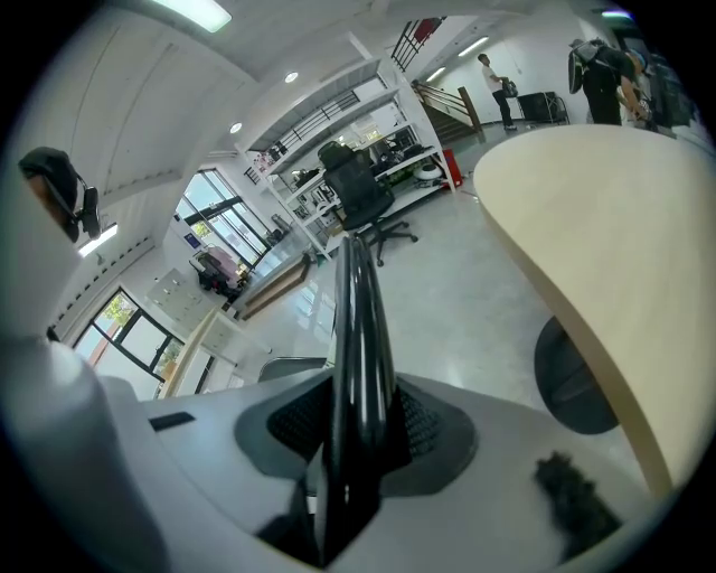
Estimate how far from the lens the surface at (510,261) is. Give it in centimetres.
I'd estimate 87.0 cm.
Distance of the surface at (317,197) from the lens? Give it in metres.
Approximately 2.472 m.
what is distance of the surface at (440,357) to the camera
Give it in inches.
30.7 in.
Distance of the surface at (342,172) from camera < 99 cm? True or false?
false
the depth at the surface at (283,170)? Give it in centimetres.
Roughly 195.6 cm.
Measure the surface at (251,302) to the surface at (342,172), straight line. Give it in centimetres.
Around 296.9 cm.
